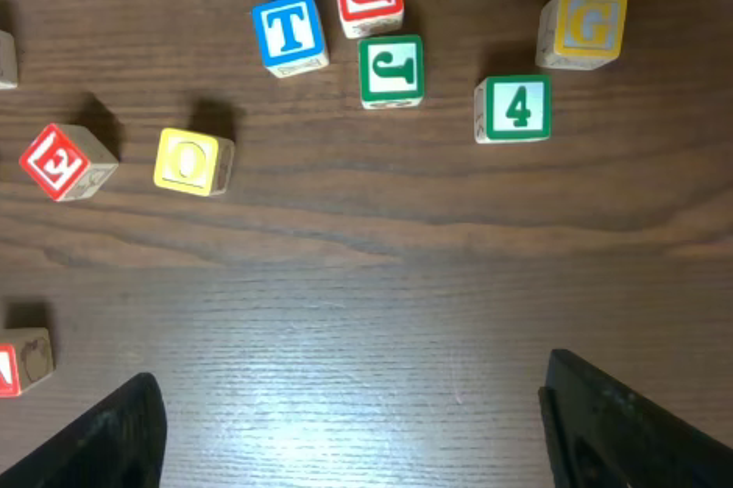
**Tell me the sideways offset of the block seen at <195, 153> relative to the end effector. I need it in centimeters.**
7.2 cm to the left

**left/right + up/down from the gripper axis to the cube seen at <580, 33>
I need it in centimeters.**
11.1 cm to the right, 5.3 cm up

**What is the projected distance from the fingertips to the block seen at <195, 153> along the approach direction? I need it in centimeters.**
17.2 cm

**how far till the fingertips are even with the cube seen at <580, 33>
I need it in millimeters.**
175 mm

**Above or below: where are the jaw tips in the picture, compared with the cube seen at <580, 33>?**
below

